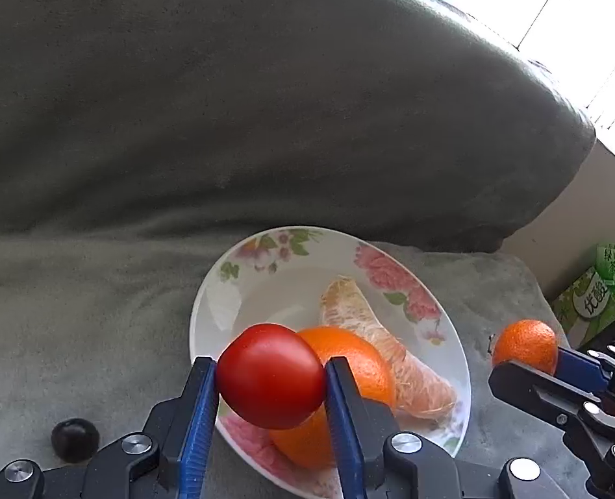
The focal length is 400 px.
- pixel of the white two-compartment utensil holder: not in view
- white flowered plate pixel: (273, 257)
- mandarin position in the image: (525, 344)
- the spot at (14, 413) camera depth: 14 cm
